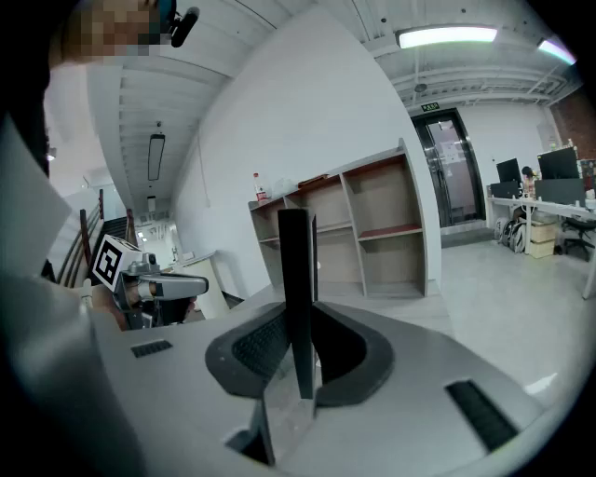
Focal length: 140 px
1. Is the surface at (236,263) at a shallower depth than the surface at (196,203)? True or false?
True
2. please estimate depth for the surface at (372,220)
0.62 m
3. Which one's further back, the surface at (253,285) or the surface at (393,142)?
The surface at (253,285)
4. Report the point-to-point distance between the surface at (348,277) and the surface at (196,203).
2.33 m
5. The surface at (208,205) vs the surface at (348,277): is the first one nearer the camera? True or false?
False
6. Straight-line distance, the surface at (393,142) to the surface at (236,263)?
1.67 m
